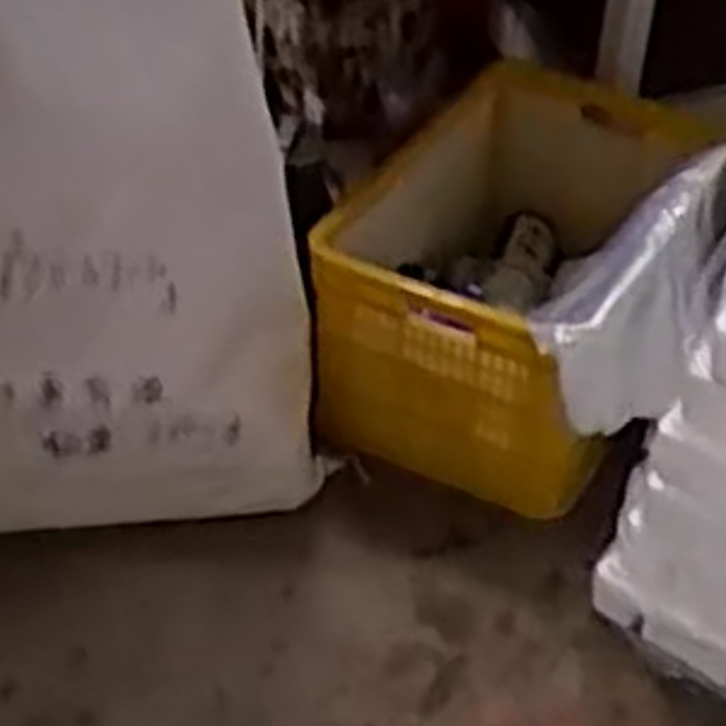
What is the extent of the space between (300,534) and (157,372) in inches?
11.47

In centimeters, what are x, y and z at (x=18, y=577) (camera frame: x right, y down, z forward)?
(-40.4, 25.4, 182.4)

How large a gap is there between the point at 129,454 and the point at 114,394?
0.310 feet

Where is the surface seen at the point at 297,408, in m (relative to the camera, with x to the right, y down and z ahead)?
(-0.082, 0.060, 1.968)

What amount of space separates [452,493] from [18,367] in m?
0.582

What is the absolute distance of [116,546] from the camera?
1832mm

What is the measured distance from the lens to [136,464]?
5.872 feet

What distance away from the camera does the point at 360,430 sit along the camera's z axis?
1977mm

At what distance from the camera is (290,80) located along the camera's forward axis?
251.0cm

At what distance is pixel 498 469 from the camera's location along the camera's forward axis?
1907 millimetres

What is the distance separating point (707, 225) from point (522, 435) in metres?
0.408

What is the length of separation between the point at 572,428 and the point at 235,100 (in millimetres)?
567

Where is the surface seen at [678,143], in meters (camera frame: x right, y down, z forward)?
(0.474, -0.328, 2.311)

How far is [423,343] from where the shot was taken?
1851 mm

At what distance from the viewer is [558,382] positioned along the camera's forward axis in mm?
1778

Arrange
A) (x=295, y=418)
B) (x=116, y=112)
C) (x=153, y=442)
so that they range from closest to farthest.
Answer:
1. (x=116, y=112)
2. (x=153, y=442)
3. (x=295, y=418)

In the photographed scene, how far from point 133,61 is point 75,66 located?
53 mm

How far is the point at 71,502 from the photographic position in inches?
70.92

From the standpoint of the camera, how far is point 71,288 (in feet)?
5.348

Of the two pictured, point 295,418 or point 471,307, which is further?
point 295,418

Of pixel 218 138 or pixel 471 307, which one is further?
pixel 471 307

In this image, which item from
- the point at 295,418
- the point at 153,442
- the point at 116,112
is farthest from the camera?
the point at 295,418
